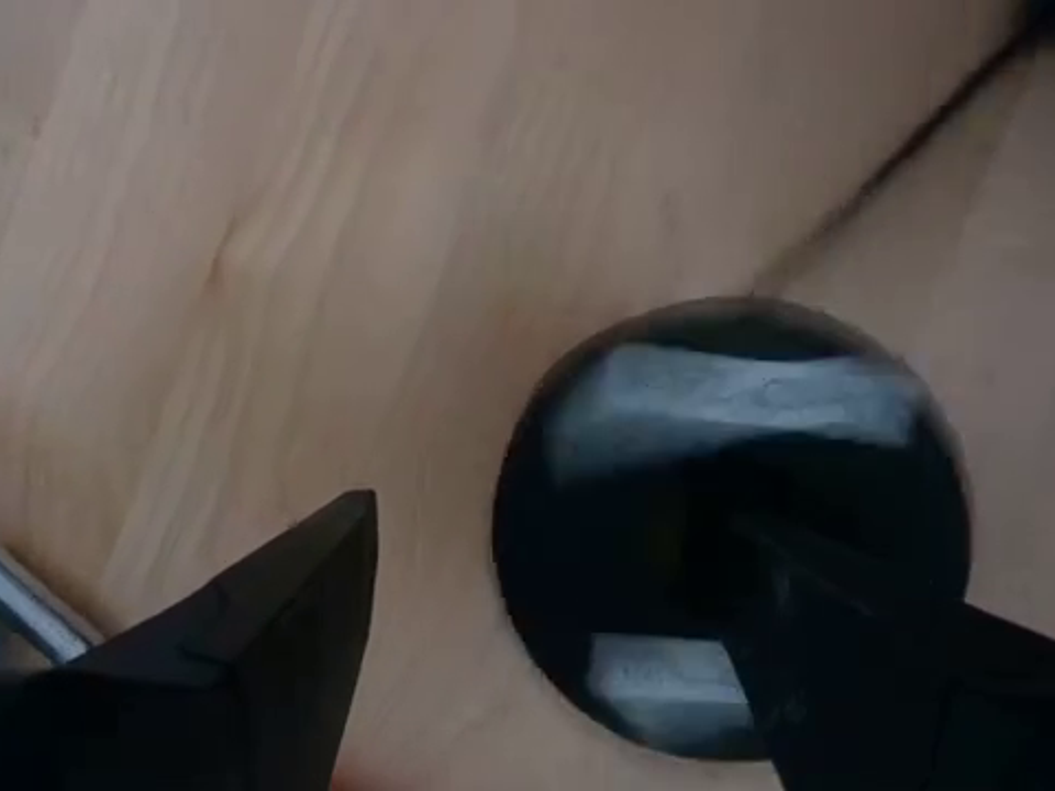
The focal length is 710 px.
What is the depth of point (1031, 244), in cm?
12.8
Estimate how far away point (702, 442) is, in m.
0.10
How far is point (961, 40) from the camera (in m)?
0.13
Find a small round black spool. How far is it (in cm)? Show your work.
Pixel: (607, 552)
Endpoints: (535, 663), (900, 362)
Size in the image = sqrt((900 - 535)**2 + (663 - 362)**2) = 473 px
True size ~ 6.6 cm
Distance from the camera = focal length * true size / size in the image = 710 * 6.6 / 473 = 9.9 cm
